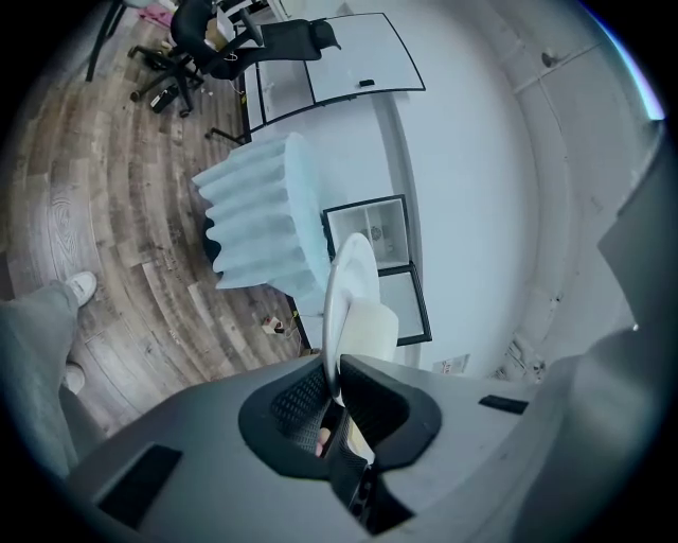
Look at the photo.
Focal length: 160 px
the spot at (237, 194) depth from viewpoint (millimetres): 483
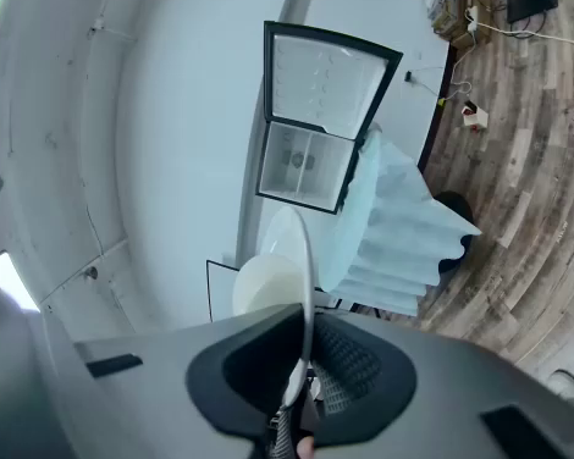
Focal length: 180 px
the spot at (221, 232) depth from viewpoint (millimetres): 1665
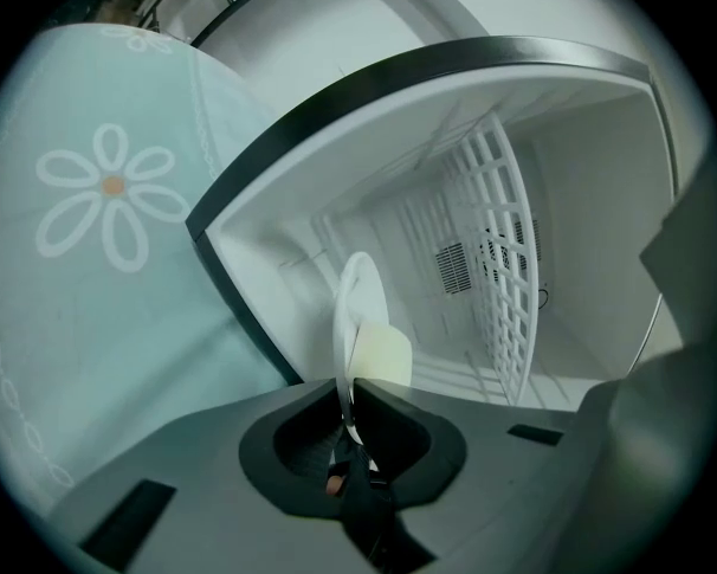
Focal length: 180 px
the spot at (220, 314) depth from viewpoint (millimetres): 133
